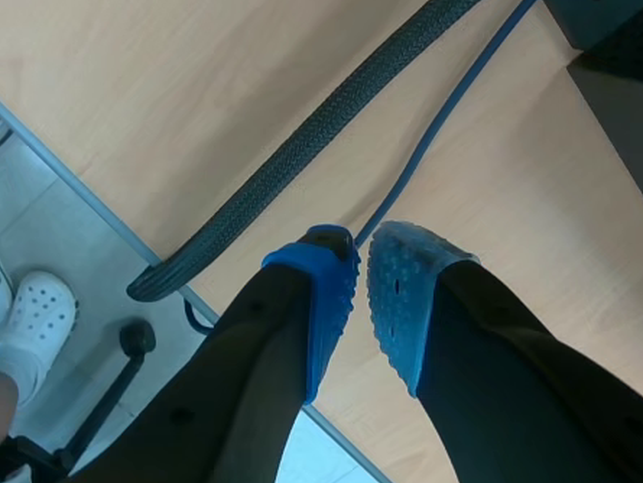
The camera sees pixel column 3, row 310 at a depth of 108.5 cm.
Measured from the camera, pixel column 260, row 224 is 31.4 cm away.
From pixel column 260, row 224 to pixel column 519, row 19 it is 16.9 cm.
